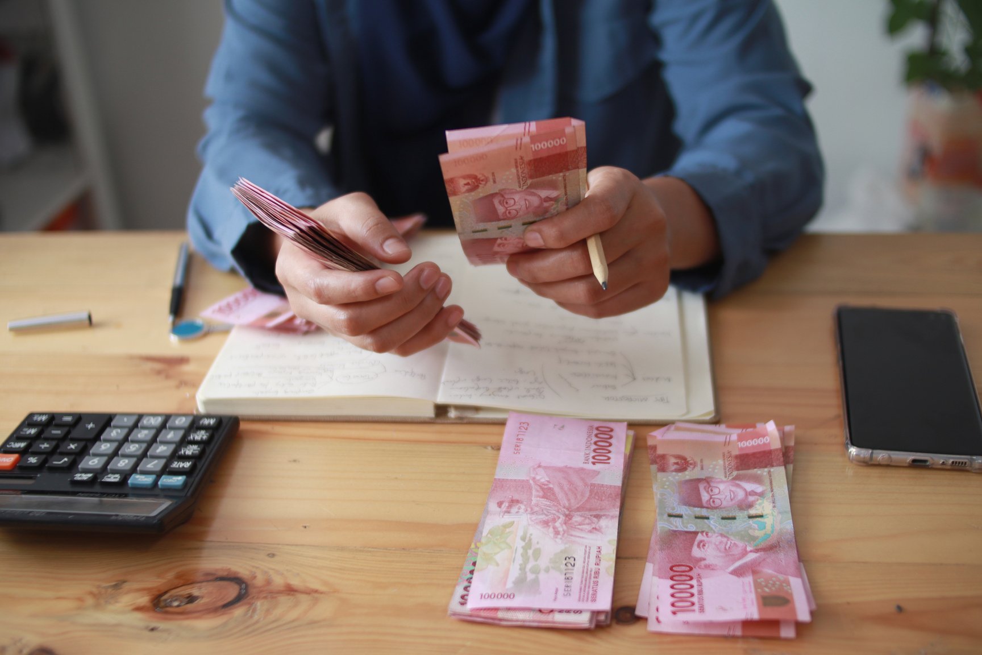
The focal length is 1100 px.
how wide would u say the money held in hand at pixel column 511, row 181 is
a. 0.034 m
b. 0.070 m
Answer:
b.
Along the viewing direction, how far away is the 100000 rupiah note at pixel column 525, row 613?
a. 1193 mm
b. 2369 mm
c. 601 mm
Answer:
c.
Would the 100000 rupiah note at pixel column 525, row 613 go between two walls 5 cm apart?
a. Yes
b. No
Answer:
b.
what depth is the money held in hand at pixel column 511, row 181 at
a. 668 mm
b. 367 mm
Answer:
a.
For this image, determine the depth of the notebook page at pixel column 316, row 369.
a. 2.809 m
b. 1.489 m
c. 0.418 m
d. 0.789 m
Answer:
d.
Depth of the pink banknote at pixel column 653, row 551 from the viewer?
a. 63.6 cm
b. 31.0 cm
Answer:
a.
